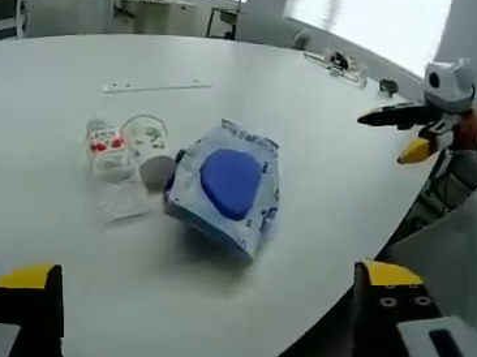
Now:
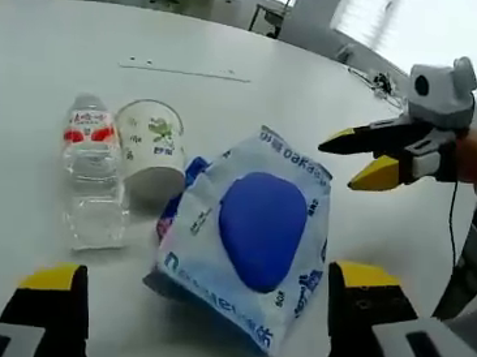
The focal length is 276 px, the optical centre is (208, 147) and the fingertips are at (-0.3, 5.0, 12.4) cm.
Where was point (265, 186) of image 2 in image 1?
[228, 158]
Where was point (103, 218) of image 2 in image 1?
[128, 196]
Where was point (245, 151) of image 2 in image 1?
[212, 137]
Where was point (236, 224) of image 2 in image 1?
[213, 183]
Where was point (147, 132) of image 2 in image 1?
[145, 137]
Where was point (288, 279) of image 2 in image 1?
[253, 212]
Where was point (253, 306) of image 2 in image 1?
[232, 229]
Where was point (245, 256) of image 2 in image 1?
[222, 201]
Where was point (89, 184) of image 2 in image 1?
[115, 175]
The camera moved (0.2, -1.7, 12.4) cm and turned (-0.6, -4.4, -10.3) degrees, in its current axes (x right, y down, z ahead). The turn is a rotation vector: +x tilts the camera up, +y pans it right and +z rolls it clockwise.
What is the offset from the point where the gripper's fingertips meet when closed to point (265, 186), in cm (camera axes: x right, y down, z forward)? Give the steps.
In image 1: (228, 158)
Lens distortion: too large to triangulate
Depth by eye ≈ 22.9 cm
Right of the camera ≈ 4.8 cm
Down from the camera ≈ 3.4 cm
Offset = (right, down, depth) - fingertips = (4.8, 3.4, 22.9) - (-0.3, 5.0, 12.4) = (5.1, -1.6, 10.5) cm
Would closing now pinch that exact spot? no
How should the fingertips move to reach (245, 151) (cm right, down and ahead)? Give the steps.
In image 1: (212, 137)
Lens distortion: too large to triangulate
Depth by eye ≈ 25.3 cm
Right of the camera = (x - centre x) * depth / focal length = (245 - 208) * 25.3 / 276 = 3.4 cm
Down from the camera = (y - centre y) * depth / focal length = (151 - 147) * 25.3 / 276 = 0.4 cm
Offset = (right, down, depth) - fingertips = (3.4, 0.4, 25.3) - (-0.3, 5.0, 12.4) = (3.7, -4.6, 12.9) cm
Would closing now pinch that exact spot? no
